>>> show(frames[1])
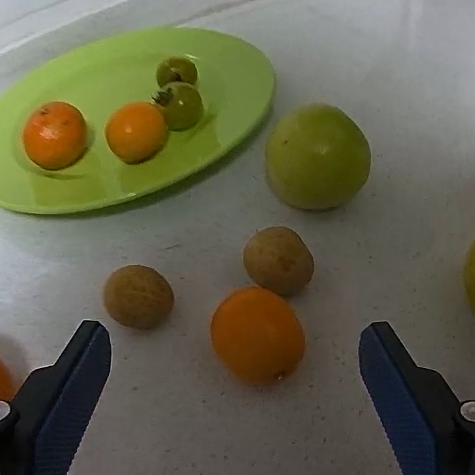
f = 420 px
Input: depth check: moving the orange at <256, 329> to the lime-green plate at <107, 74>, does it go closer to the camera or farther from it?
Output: farther
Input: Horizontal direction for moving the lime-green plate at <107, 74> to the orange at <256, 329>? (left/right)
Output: right
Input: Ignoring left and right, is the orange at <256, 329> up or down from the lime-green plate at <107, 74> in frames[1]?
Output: down
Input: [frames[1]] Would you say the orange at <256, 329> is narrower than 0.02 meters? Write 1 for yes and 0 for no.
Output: 0
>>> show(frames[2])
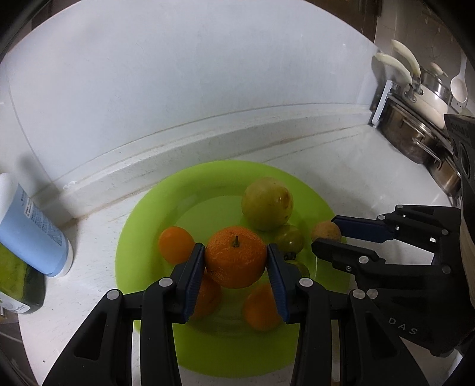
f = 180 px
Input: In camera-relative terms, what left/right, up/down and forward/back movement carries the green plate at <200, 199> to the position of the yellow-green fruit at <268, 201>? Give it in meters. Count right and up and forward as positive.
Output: 0.065, -0.003, -0.048
